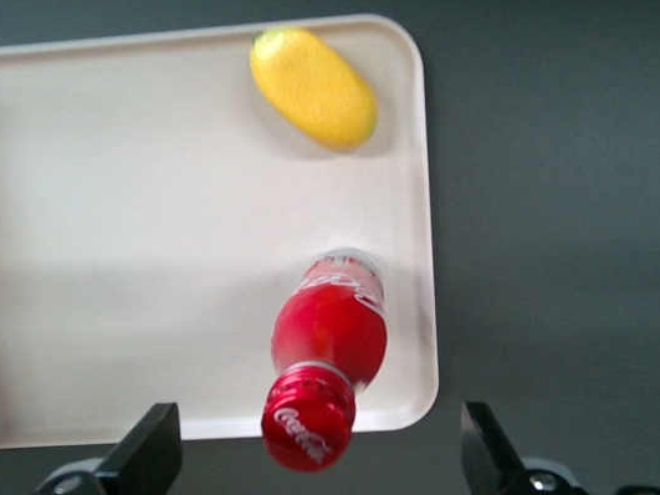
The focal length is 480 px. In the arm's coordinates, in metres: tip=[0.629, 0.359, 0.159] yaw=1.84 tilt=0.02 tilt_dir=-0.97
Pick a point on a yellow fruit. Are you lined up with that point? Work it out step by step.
Yellow fruit: at (303, 77)
Where the gripper would land: (316, 411)
Error right in the picture ≈ -0.014 m
Error up in the picture ≈ 0.129 m
Picture right, in the arm's axes = (cos(yaw), sin(yaw)) = (cos(1.84), sin(1.84)) = (-0.266, 0.964)
Picture up, in the arm's axes = (-sin(yaw), cos(yaw)) = (-0.964, -0.266)
Move = error right × picture right + error up × picture up = -0.014 × (-0.266, 0.964) + 0.129 × (-0.964, -0.266) = (-0.121, -0.048) m
Goal = tip + move = (0.629, 0.359) + (-0.121, -0.048) = (0.508, 0.311) m
Distance to move = √((-0.121)² + (-0.048)²) = 0.130 m
Lined up (within 0.02 m)? 0.130 ≥ 0.02, so no
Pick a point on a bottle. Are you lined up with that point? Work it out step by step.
Bottle: at (331, 332)
Where the gripper would land: (316, 411)
Error right in the picture ≈ 0.003 m
Error up in the picture ≈ 0.015 m
Picture right, in the arm's axes = (cos(yaw), sin(yaw)) = (cos(1.84), sin(1.84)) = (-0.266, 0.964)
Picture up, in the arm's axes = (-sin(yaw), cos(yaw)) = (-0.964, -0.266)
Move = error right × picture right + error up × picture up = 0.003 × (-0.266, 0.964) + 0.015 × (-0.964, -0.266) = (-0.015, -0.001) m
Goal = tip + move = (0.629, 0.359) + (-0.015, -0.001) = (0.614, 0.358) m
Distance to move = √((-0.015)² + (-0.001)²) = 0.015 m
Lined up (within 0.02 m)? 0.015 < 0.02, so yes
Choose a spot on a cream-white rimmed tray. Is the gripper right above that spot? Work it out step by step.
Cream-white rimmed tray: at (143, 214)
Where the gripper would land: (316, 411)
Error right in the picture ≈ -0.128 m
Error up in the picture ≈ 0.055 m
Picture right, in the arm's axes = (cos(yaw), sin(yaw)) = (cos(1.84), sin(1.84)) = (-0.266, 0.964)
Picture up, in the arm's axes = (-sin(yaw), cos(yaw)) = (-0.964, -0.266)
Move = error right × picture right + error up × picture up = -0.128 × (-0.266, 0.964) + 0.055 × (-0.964, -0.266) = (-0.019, -0.138) m
Goal = tip + move = (0.629, 0.359) + (-0.019, -0.138) = (0.610, 0.221) m
Distance to move = √((-0.019)² + (-0.138)²) = 0.139 m
Lined up (within 0.02 m)? 0.139 ≥ 0.02, so no
